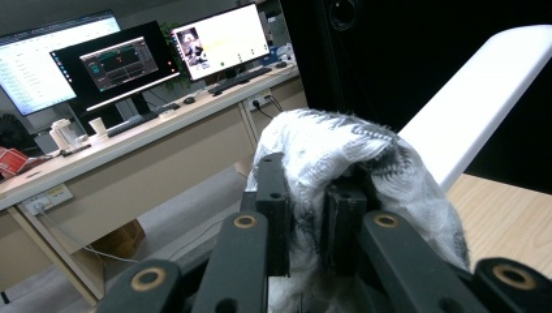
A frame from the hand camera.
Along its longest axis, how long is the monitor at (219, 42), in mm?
about 588 mm
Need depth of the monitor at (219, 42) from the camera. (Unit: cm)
about 189.4 cm
